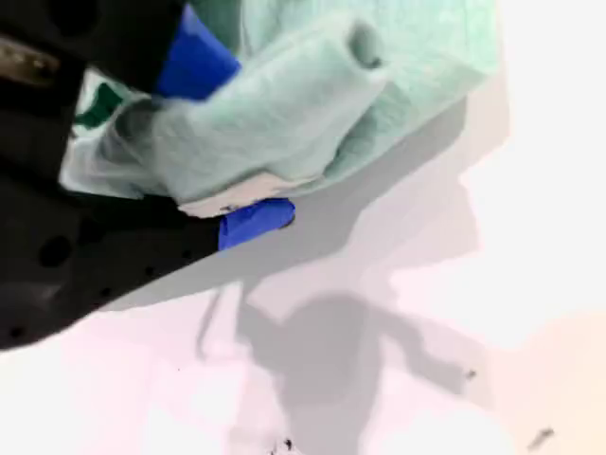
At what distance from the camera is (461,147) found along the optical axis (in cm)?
12.0

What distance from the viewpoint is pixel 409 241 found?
0.13 metres

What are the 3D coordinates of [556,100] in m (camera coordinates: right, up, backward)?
(0.061, 0.034, -0.109)

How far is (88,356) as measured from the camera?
0.673ft

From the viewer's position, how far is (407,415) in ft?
0.40

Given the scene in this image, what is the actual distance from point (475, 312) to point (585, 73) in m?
0.07

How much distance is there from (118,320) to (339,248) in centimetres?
12.5

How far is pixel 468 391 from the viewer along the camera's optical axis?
114 mm

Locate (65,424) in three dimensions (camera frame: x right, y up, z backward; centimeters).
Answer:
(-13.0, -11.4, -21.2)

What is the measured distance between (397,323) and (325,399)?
0.04 meters

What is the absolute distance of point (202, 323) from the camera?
0.17 meters

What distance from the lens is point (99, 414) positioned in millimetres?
198

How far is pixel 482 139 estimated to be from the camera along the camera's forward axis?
11.7 cm

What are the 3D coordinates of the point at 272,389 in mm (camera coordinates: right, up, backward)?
(-18, -67, -147)

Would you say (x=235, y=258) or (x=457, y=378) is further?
(x=235, y=258)

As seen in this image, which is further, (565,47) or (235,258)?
(235,258)

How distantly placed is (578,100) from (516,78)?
1.7 centimetres

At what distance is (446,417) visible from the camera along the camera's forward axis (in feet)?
0.38

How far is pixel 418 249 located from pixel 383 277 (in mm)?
15

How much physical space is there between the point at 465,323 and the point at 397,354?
24mm
